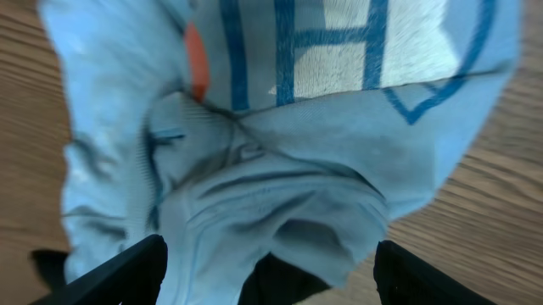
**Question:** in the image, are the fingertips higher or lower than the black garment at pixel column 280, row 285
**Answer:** In the image, the fingertips appear higher than the black garment at pixel column 280, row 285.

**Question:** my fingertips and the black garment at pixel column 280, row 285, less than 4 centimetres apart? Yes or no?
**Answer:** no

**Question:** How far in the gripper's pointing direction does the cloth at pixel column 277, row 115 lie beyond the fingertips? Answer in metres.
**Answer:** The cloth at pixel column 277, row 115 is 0.045 metres ahead.

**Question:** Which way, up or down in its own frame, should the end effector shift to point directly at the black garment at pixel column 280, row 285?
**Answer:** Shift down.

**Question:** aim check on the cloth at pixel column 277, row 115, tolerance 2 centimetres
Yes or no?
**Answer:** no

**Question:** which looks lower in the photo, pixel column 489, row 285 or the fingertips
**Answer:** In the photo, pixel column 489, row 285 appears lower than the fingertips.

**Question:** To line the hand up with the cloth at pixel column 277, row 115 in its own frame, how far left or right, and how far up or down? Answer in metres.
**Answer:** Go 0.003 metres right and 0.034 metres up.

